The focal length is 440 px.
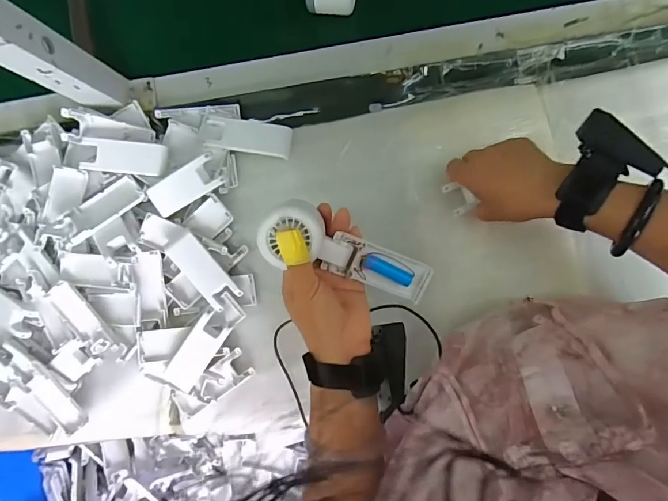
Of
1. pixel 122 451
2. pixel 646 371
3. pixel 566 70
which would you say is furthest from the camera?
pixel 122 451

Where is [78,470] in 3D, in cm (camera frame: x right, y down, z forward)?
(-41.2, 35.5, 70.4)

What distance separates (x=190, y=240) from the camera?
51.2 centimetres

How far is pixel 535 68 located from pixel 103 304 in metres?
0.586

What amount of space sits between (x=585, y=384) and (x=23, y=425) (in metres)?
0.645

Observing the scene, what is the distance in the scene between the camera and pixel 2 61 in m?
0.410

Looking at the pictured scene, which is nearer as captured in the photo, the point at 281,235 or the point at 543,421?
the point at 543,421

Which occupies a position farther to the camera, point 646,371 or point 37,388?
point 37,388

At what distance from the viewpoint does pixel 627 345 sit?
0.273 metres

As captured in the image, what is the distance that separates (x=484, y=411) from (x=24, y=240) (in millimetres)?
551

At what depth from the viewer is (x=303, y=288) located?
368mm

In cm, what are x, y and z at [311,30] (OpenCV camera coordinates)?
(-3.0, -29.9, 59.4)

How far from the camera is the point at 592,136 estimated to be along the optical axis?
0.375 metres

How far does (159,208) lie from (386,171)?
27.9cm

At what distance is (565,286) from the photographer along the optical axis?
0.499 metres

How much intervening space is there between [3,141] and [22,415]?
1.209 ft

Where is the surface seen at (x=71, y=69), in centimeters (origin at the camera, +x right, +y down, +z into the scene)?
(-27.4, -18.8, 45.5)

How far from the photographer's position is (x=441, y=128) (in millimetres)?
521

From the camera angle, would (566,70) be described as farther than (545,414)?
Yes

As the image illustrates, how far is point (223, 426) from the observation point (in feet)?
1.976

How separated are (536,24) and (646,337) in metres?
0.398

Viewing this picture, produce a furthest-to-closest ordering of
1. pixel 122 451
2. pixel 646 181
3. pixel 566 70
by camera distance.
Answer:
1. pixel 122 451
2. pixel 566 70
3. pixel 646 181

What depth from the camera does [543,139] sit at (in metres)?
0.506
